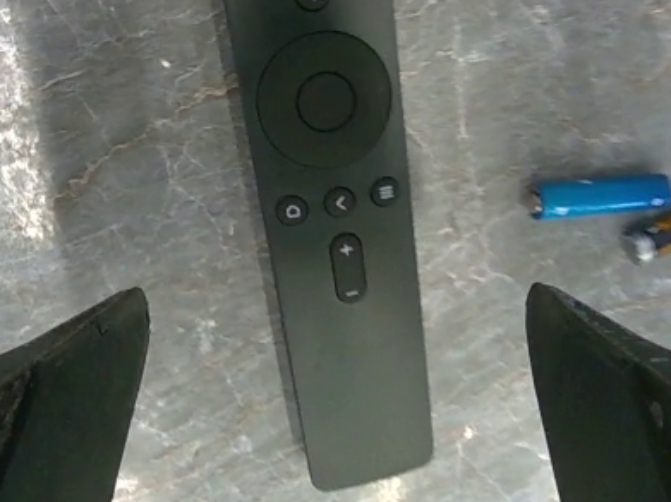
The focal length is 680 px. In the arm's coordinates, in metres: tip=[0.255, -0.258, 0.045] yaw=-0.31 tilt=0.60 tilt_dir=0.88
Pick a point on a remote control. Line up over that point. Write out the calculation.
Remote control: pixel (309, 5)
Going straight down, the gripper lands at: (312, 268)
Offset right in the image ≈ -0.001 m
Offset up in the image ≈ 0.064 m
Image right, in the arm's axes = (cos(yaw), sin(yaw)) = (cos(-0.31), sin(-0.31)) = (0.952, -0.305)
Image up, in the arm's axes = (-sin(yaw), cos(yaw)) = (0.305, 0.952)
Move = offset right · image right + offset up · image up = -0.001 · (0.952, -0.305) + 0.064 · (0.305, 0.952) = (0.019, 0.061) m
New position = tip + move = (0.255, -0.258) + (0.019, 0.061) = (0.274, -0.197) m
Distance to move = √(0.019² + 0.061²) = 0.064 m
Lined up before the move (within 0.02 m)? 0.064 ≥ 0.02, so no
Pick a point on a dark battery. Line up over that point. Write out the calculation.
Dark battery: pixel (661, 235)
Going straight down, the gripper lands at: (312, 268)
Offset right in the image ≈ 0.108 m
Offset up in the image ≈ -0.002 m
Image right, in the arm's axes = (cos(yaw), sin(yaw)) = (cos(-0.31), sin(-0.31)) = (0.952, -0.305)
Image up, in the arm's axes = (-sin(yaw), cos(yaw)) = (0.305, 0.952)
Move = offset right · image right + offset up · image up = 0.108 · (0.952, -0.305) + (-0.002) · (0.305, 0.952) = (0.102, -0.035) m
New position = tip + move = (0.255, -0.258) + (0.102, -0.035) = (0.357, -0.293) m
Distance to move = √(0.102² + (-0.035)²) = 0.108 m
Lined up before the move (within 0.02 m)? 0.108 ≥ 0.02, so no
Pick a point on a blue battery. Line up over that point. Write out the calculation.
Blue battery: pixel (615, 194)
Going straight down, the gripper lands at: (312, 268)
Offset right in the image ≈ 0.088 m
Offset up in the image ≈ 0.013 m
Image right, in the arm's axes = (cos(yaw), sin(yaw)) = (cos(-0.31), sin(-0.31)) = (0.952, -0.305)
Image up, in the arm's axes = (-sin(yaw), cos(yaw)) = (0.305, 0.952)
Move = offset right · image right + offset up · image up = 0.088 · (0.952, -0.305) + 0.013 · (0.305, 0.952) = (0.088, -0.014) m
New position = tip + move = (0.255, -0.258) + (0.088, -0.014) = (0.343, -0.272) m
Distance to move = √(0.088² + (-0.014)²) = 0.089 m
Lined up before the move (within 0.02 m)? 0.089 ≥ 0.02, so no
